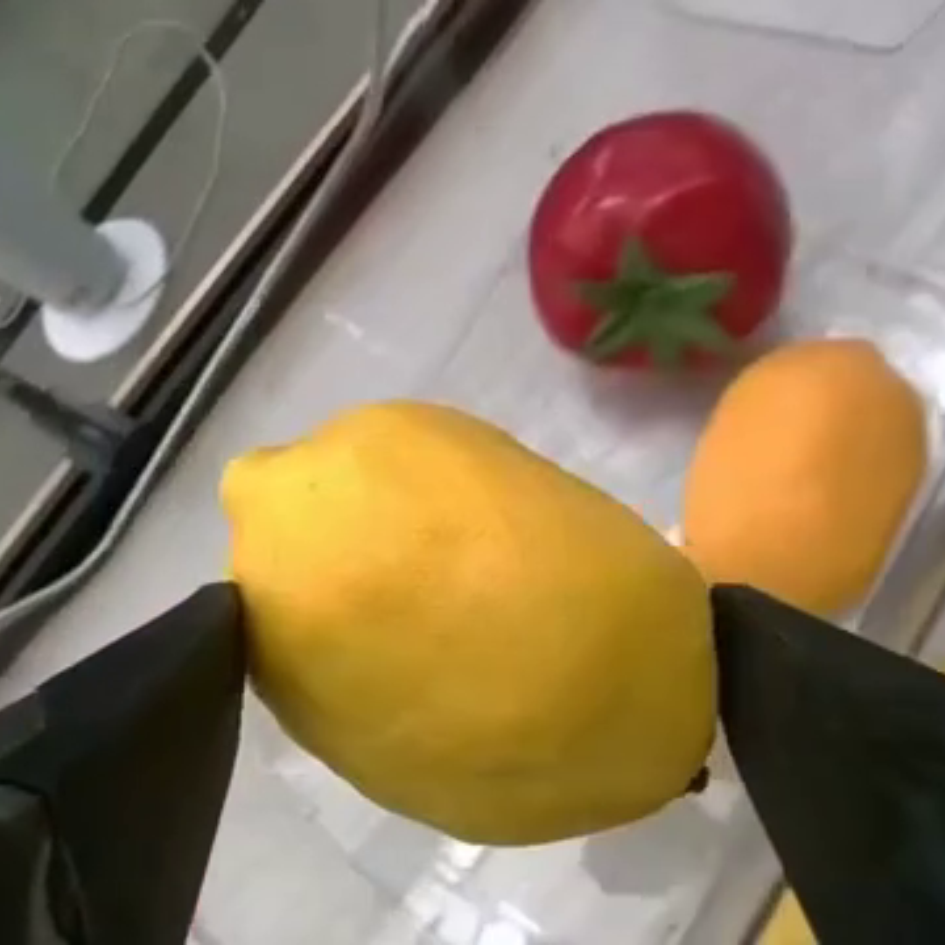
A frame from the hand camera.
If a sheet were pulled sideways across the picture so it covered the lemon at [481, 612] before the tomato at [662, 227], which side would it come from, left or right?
left
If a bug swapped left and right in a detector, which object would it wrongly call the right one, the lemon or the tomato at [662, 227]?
the lemon
